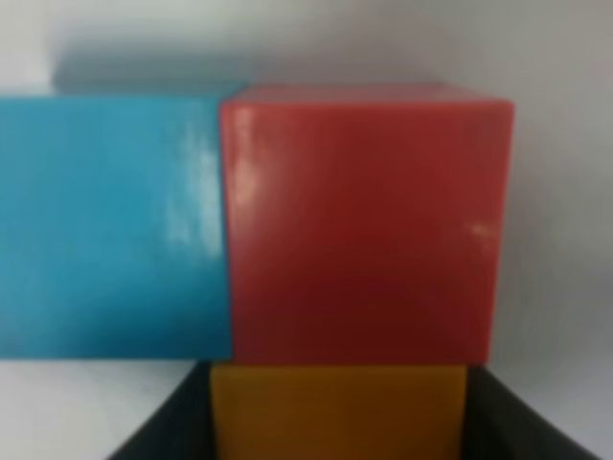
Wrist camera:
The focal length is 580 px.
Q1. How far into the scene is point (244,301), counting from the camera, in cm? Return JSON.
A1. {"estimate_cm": 9.2}

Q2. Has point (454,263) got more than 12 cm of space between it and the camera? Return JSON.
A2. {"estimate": false}

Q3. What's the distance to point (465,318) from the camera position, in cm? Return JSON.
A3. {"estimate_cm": 9.3}

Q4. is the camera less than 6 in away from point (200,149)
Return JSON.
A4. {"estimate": true}

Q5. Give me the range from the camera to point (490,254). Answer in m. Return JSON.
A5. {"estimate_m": 0.090}

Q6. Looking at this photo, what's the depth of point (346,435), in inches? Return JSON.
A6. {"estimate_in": 3.9}

